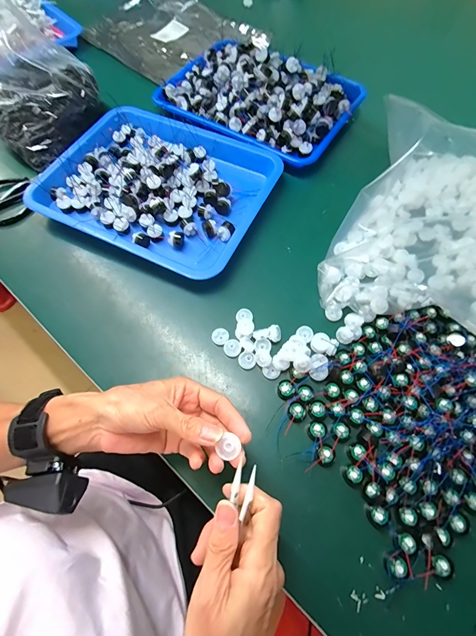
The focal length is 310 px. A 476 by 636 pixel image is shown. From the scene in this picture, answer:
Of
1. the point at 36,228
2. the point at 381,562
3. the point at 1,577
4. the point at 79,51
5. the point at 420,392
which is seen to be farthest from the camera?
the point at 79,51

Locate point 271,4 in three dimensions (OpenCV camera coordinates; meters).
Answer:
(0.086, -0.808, 0.804)

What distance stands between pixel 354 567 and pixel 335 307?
0.271 meters

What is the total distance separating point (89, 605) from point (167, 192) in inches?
18.76

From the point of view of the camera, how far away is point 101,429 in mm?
266

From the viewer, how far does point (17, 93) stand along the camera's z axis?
485 millimetres

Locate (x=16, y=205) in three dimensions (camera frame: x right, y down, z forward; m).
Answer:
(-0.352, -0.180, 0.496)

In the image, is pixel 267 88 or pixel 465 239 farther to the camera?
pixel 267 88

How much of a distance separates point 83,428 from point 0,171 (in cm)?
52.6

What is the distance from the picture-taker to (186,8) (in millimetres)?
760

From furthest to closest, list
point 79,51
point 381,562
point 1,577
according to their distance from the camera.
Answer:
point 79,51 > point 381,562 > point 1,577

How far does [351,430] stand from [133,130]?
58.1 cm

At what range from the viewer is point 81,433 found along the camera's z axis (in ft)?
0.889

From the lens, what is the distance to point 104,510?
383 millimetres

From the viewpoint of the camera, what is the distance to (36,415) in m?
0.275

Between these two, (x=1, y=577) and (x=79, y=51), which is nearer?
(x=1, y=577)

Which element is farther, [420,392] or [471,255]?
[471,255]

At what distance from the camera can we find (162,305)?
16.51 inches

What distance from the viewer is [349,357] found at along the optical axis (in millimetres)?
375

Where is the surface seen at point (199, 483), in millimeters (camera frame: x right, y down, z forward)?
(-40, 171, 322)

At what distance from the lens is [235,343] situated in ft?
1.253

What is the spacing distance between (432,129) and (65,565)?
571mm

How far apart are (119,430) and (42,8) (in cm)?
96.6
